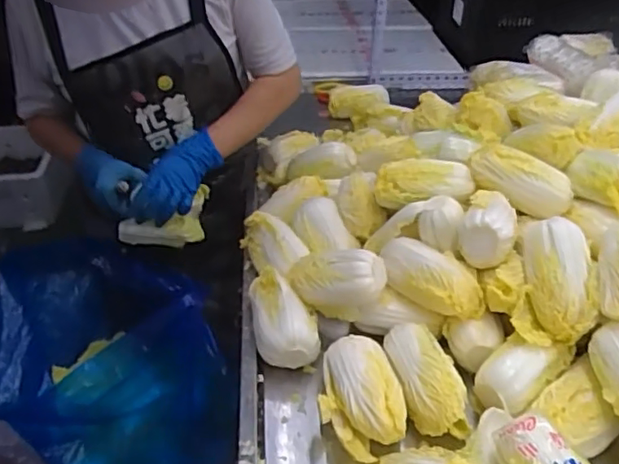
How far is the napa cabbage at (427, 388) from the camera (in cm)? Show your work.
Edge pixels: (415, 323), (459, 439)
Physical size ≈ 14.4 cm
Size in the image = √((459 − 415)² + (439 − 323)²) = 124 px
Focal length ≈ 590 px
Distance = focal length × physical size / size in the image = 590 × 14.4 / 124 = 68.5 cm
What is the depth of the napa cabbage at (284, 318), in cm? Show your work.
Edge pixels: (272, 267), (290, 368)
Physical size ≈ 13.5 cm
Size in the image = √((290 − 272)² + (368 − 267)²) = 103 px
Distance = focal length × physical size / size in the image = 590 × 13.5 / 103 = 77.3 cm
